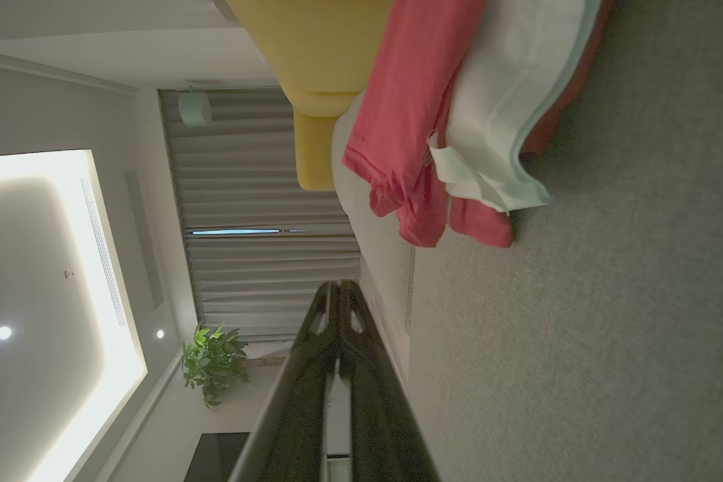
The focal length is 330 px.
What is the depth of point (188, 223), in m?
3.811
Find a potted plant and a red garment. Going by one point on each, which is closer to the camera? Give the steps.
Potted plant: pixel (213, 358), depth: about 345.7 cm
Red garment: pixel (433, 22), depth: about 15.7 cm
Comparison: 15.7 < 345.7
Closer: red garment
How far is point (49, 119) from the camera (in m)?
2.301
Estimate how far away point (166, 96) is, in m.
3.360
